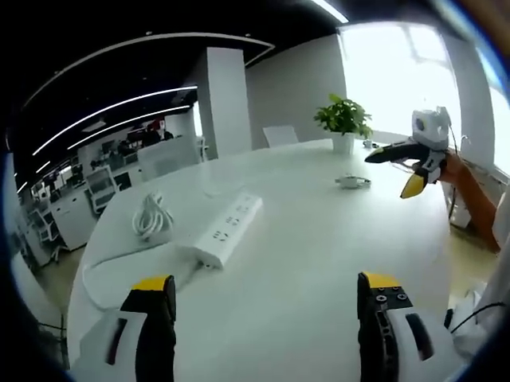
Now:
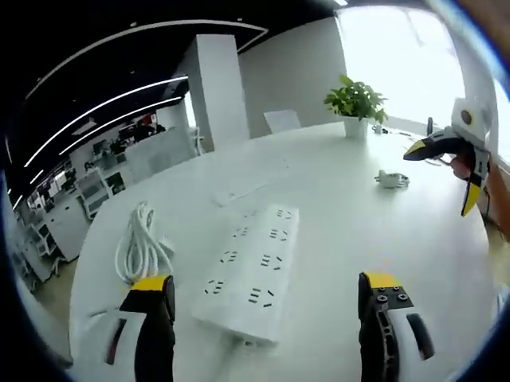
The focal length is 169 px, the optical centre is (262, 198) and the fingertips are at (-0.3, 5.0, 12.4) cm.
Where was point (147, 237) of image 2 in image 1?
[157, 208]
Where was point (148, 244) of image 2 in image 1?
[158, 212]
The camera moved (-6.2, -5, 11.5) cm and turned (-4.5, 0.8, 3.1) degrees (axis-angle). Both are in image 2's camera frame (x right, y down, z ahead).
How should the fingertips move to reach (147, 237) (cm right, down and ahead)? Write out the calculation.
In image 1: (157, 208)
Lens distortion: too large to triangulate
Depth ≈ 21.3 cm
Right of the camera ≈ -18.0 cm
Down from the camera ≈ 6.1 cm
From the fingertips = (right, down, depth) - fingertips = (-18.0, 6.1, 21.3) - (-0.3, 5.0, 12.4) = (-17.7, 1.1, 8.9) cm
Between the fingers? no
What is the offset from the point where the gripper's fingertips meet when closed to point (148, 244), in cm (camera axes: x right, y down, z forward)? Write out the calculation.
In image 1: (158, 212)
Lens distortion: too large to triangulate
Depth ≈ 20.5 cm
Right of the camera ≈ -17.2 cm
Down from the camera ≈ 6.9 cm
From the fingertips = (right, down, depth) - fingertips = (-17.2, 6.9, 20.5) - (-0.3, 5.0, 12.4) = (-16.9, 1.9, 8.1) cm
Between the fingers? no
